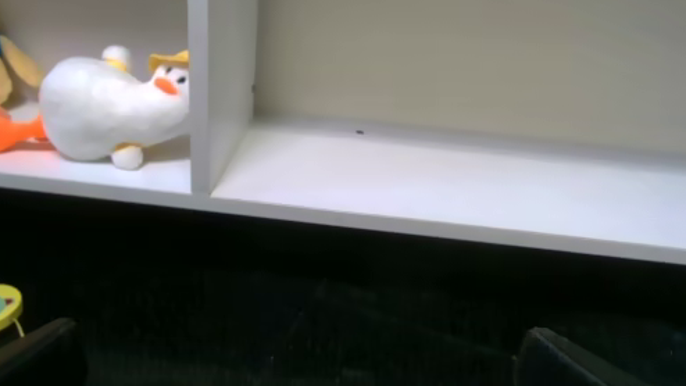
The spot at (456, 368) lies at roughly 31 centimeters from the camera.
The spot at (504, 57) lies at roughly 47 centimeters from the camera.
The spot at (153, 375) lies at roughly 27 centimeters from the camera.
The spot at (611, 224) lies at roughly 35 centimeters from the camera.
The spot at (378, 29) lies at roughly 45 centimeters from the camera.
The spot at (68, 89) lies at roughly 29 centimeters from the camera.
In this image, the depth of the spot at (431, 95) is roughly 48 centimeters.
